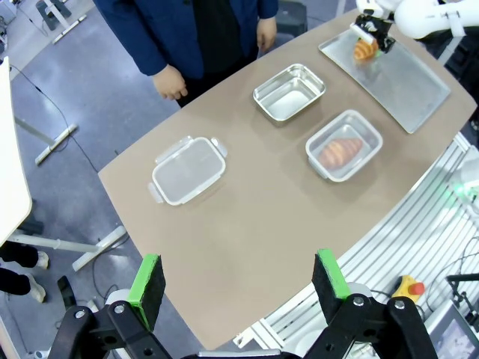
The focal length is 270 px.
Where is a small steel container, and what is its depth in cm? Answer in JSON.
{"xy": [349, 125], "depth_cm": 69.9}
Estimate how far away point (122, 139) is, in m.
1.819
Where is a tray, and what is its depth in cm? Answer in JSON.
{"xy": [288, 93], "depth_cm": 76.1}
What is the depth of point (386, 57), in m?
0.770
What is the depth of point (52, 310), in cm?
151.2
